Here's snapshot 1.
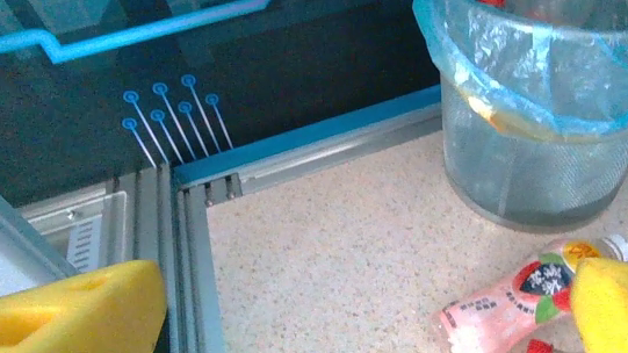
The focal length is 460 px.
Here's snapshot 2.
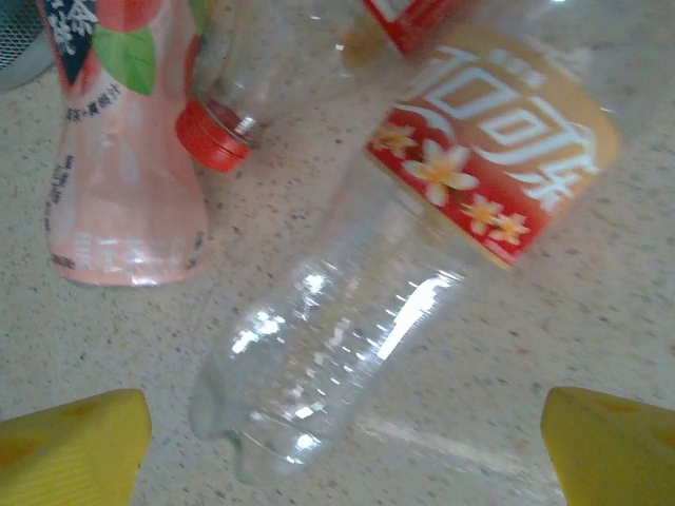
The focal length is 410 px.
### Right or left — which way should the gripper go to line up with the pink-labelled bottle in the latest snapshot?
left

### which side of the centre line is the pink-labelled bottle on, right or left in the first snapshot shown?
right

